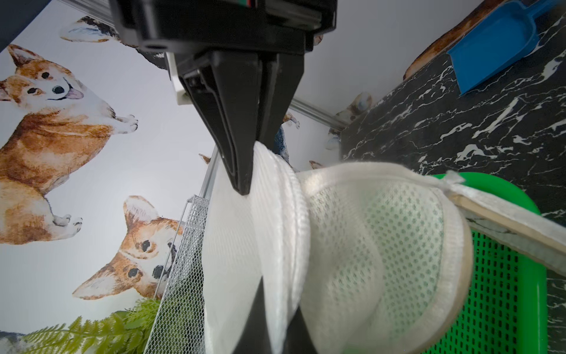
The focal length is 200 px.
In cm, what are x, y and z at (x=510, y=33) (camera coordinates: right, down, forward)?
(41.9, -23.4, 35.4)

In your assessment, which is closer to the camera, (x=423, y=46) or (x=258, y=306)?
(x=258, y=306)

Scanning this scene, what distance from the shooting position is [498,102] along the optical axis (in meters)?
0.34

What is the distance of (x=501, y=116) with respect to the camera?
1.090 ft

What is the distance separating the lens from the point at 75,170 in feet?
1.45

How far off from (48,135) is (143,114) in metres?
0.19

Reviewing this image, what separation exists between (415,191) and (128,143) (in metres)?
0.61

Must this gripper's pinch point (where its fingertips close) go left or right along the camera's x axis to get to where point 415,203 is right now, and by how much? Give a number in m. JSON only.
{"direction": "right", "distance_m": 0.073}

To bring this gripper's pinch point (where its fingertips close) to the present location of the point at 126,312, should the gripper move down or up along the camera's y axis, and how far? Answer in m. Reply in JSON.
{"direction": "down", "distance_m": 0.152}

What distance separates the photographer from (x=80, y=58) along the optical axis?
52.0cm

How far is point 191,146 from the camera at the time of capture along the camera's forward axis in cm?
56.5

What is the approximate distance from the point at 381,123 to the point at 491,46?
255mm

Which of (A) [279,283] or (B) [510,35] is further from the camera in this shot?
(B) [510,35]

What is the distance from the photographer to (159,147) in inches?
20.87

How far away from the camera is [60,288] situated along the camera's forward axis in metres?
0.37

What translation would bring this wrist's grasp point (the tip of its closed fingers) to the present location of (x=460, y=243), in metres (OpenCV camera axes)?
(0.090, -0.018, 0.002)

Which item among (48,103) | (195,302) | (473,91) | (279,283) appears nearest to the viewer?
(279,283)

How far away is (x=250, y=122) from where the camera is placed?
10.4 centimetres

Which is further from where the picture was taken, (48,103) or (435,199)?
(48,103)

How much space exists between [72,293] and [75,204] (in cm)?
16.4

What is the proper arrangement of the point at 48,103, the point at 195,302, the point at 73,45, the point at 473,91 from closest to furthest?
the point at 195,302 < the point at 473,91 < the point at 48,103 < the point at 73,45

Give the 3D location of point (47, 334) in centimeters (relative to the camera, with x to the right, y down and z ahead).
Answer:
(-31.1, 20.6, 26.8)

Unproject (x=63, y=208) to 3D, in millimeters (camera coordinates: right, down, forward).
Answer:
(-447, 69, 413)

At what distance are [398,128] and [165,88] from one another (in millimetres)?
668

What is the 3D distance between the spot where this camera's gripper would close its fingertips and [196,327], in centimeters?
34.4

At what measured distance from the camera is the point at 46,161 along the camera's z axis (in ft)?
1.40

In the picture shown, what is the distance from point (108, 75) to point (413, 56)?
2.744 ft
